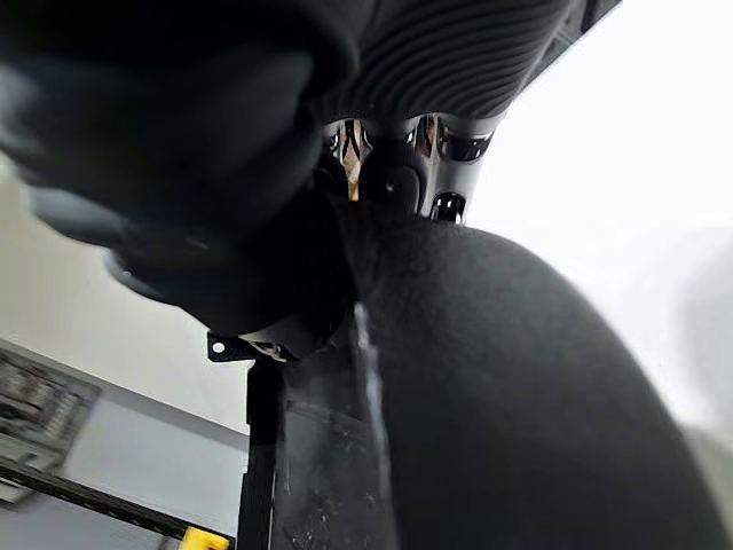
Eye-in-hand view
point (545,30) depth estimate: 6.0 centimetres
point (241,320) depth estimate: 7.6 centimetres
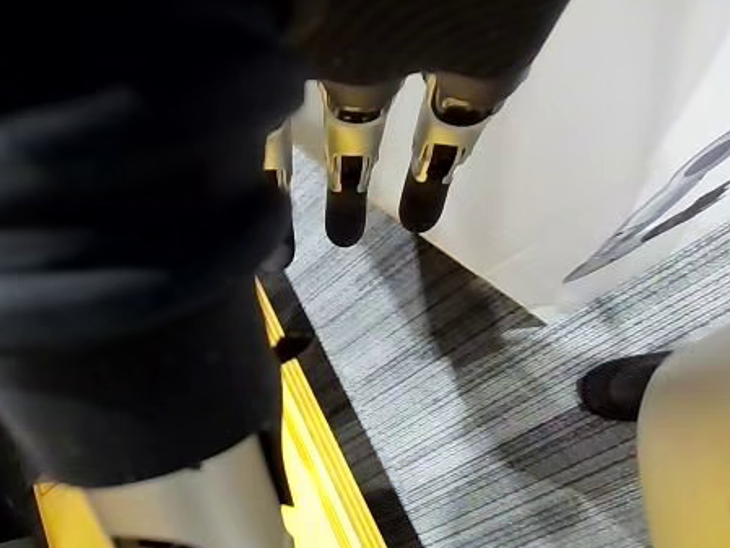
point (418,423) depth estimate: 61.1 centimetres
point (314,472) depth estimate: 45.8 centimetres
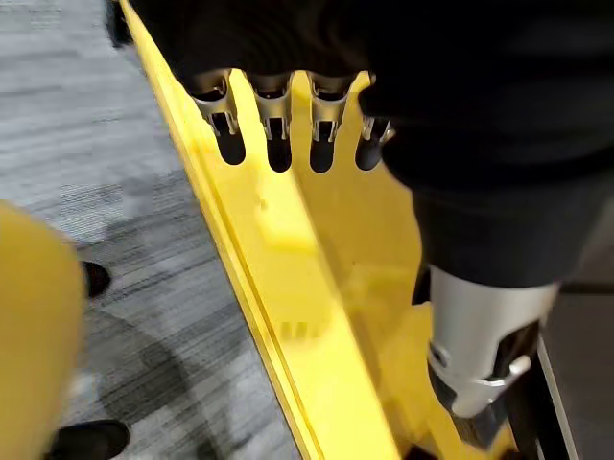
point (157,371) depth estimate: 49.4 centimetres
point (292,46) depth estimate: 6.4 centimetres
